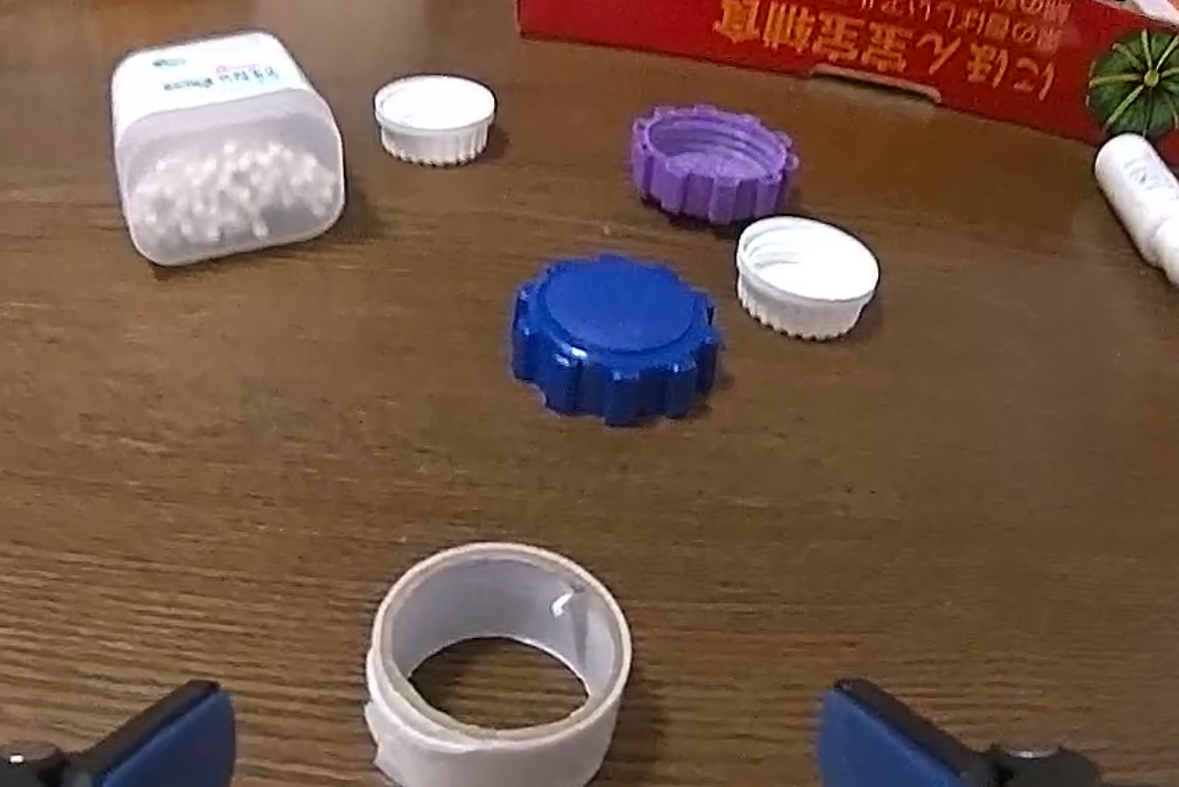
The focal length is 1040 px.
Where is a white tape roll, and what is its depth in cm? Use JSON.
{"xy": [499, 677], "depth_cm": 19.9}
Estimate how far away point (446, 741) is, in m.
0.16
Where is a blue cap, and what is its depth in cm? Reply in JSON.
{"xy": [614, 336], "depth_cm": 25.3}
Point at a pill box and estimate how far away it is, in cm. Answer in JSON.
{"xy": [224, 145], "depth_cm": 27.9}
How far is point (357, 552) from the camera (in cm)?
22.1
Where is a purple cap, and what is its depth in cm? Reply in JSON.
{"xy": [711, 162], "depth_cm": 32.8}
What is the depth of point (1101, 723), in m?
0.20
